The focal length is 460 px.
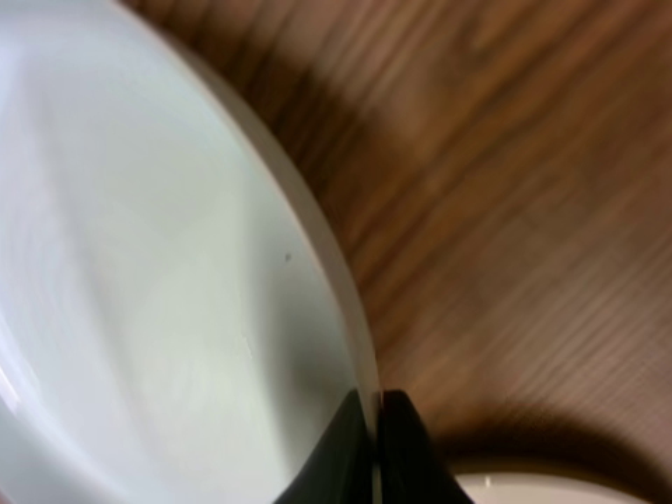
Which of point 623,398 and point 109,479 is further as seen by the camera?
point 109,479

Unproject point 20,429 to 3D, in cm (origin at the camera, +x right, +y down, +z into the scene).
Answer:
(-12.2, 6.9, 18.5)

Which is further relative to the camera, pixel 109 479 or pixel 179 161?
pixel 109 479

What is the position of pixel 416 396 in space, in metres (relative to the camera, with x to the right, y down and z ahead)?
(0.027, 0.048, 0.148)

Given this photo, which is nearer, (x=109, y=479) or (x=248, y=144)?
(x=248, y=144)

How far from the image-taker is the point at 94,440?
0.180m

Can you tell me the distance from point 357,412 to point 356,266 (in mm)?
61

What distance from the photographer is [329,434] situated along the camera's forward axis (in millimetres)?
73

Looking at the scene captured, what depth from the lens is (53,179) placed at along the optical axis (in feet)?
0.493

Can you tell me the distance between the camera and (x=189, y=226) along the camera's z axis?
144 millimetres

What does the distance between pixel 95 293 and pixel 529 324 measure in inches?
5.61

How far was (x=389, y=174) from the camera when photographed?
126mm

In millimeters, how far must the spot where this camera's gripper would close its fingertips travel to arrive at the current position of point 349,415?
17

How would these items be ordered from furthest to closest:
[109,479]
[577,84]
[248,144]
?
[109,479] → [248,144] → [577,84]

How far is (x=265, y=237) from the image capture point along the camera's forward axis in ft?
0.458

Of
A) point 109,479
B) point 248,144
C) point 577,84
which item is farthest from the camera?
point 109,479

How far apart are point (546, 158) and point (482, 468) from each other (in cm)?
10.3

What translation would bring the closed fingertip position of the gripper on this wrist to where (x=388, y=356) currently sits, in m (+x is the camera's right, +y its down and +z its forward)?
(0.010, -0.001, 0.051)

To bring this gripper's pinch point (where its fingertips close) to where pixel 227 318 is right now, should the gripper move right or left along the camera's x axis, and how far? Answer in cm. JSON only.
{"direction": "left", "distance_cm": 4.2}

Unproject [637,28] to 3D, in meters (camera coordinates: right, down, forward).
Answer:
(0.074, -0.055, 0.104)

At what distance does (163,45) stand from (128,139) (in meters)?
0.030

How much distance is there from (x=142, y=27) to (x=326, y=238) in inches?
2.93

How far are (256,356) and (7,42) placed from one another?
0.117 meters

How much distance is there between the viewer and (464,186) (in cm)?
12.4

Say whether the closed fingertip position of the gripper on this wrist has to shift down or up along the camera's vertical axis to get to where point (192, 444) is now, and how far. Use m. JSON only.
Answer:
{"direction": "down", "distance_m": 0.035}

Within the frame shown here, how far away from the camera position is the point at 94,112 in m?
0.138

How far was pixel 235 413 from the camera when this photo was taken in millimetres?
158
